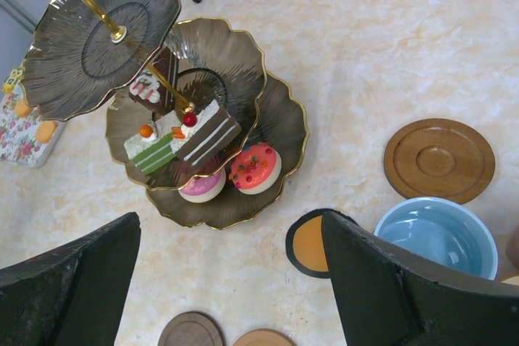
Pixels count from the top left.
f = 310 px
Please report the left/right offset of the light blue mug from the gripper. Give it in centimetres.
With respect to the gripper tips, the lateral displacement of the light blue mug is 20.4cm to the right.
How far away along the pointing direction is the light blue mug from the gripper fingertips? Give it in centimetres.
Projected onto the approach axis, the distance from the fingertips to the light blue mug comes to 8.9cm.
